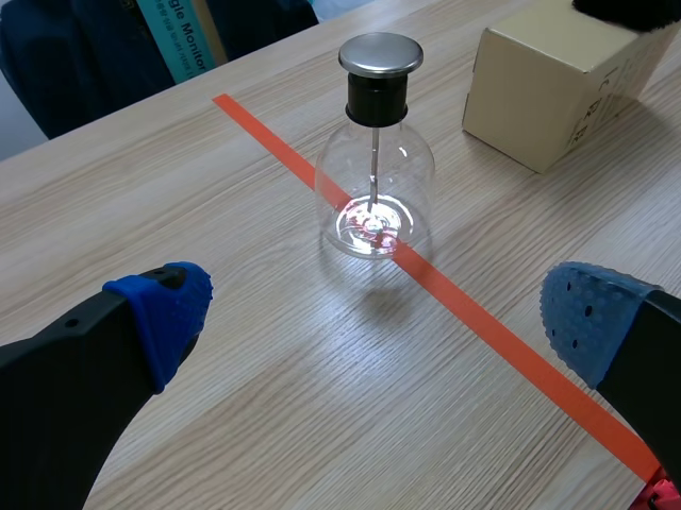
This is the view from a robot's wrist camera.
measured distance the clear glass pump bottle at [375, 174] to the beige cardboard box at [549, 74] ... 6.8 inches
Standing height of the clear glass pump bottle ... 6.0 inches
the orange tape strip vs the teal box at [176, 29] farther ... The teal box
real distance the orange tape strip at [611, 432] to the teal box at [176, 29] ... 25.0 inches
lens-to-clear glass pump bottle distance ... 11.3 inches
